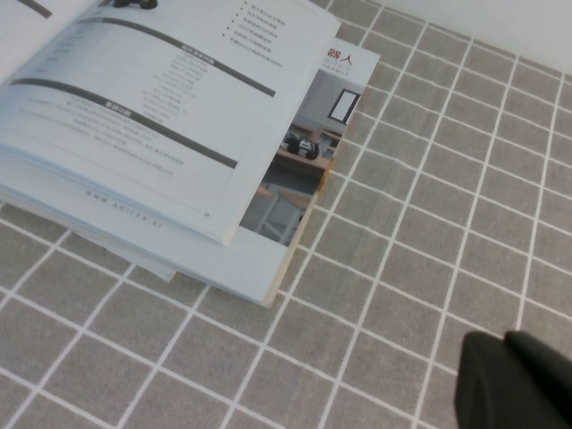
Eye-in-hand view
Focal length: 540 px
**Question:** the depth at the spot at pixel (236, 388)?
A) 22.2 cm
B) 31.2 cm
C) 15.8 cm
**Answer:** B) 31.2 cm

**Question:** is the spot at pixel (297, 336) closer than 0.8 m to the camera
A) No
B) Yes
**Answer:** B) Yes

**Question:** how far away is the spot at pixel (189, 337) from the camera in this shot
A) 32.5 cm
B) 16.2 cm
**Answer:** A) 32.5 cm

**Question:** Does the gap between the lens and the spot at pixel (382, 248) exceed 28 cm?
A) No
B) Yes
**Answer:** B) Yes

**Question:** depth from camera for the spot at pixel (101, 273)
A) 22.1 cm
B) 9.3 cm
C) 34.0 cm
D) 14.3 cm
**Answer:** C) 34.0 cm

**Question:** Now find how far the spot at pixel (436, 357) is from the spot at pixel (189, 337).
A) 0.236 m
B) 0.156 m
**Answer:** B) 0.156 m

